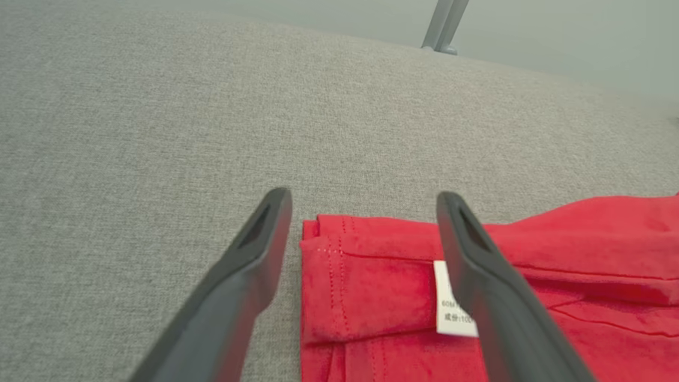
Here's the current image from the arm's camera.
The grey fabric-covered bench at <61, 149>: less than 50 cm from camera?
yep
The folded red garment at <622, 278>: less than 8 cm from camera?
nope
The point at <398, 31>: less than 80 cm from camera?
yep
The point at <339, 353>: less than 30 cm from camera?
yep
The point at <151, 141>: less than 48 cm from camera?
yep
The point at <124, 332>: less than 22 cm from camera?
yep
